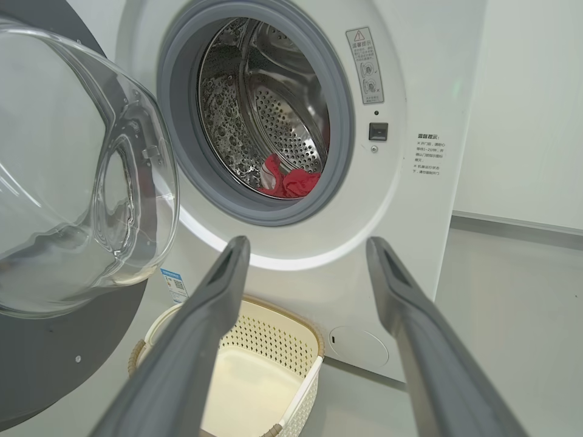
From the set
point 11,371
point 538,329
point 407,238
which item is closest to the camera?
point 11,371

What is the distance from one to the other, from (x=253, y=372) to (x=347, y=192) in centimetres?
38.8

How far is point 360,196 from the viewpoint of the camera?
386mm

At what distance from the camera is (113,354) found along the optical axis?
61.5 cm

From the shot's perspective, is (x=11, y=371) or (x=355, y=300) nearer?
(x=11, y=371)

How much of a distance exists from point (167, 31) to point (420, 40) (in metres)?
0.326

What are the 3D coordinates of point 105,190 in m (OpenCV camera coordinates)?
(-0.182, -0.027, 0.293)

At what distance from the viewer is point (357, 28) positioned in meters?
0.308

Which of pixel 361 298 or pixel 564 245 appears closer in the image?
pixel 361 298

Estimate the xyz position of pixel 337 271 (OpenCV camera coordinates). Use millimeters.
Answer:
(66, 78, 434)

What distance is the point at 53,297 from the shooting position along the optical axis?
0.820 ft

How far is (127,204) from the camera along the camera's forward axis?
312 millimetres

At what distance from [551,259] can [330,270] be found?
28.80 inches

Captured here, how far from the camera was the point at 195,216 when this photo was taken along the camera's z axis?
0.544 m

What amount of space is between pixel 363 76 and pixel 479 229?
0.830 m

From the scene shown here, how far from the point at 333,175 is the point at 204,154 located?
27.6cm

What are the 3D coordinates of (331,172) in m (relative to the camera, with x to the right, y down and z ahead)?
(0.050, -0.058, 0.383)

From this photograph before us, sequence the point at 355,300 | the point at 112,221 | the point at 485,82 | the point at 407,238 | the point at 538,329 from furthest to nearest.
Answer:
the point at 485,82
the point at 538,329
the point at 355,300
the point at 407,238
the point at 112,221

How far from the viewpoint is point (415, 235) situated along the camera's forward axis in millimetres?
359

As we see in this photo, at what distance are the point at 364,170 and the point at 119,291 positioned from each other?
331 millimetres

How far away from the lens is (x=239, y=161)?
0.571m

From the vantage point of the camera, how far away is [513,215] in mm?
834

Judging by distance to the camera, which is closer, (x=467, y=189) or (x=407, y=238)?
(x=407, y=238)
